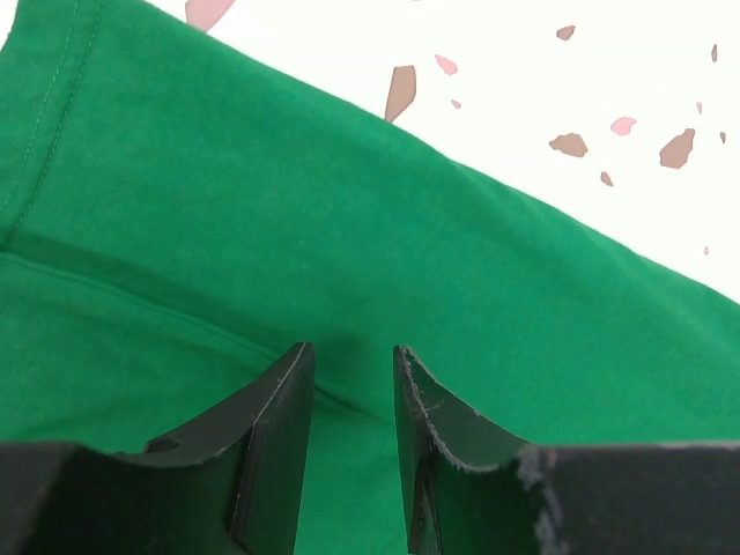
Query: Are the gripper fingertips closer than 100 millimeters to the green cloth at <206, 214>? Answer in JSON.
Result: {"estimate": true}
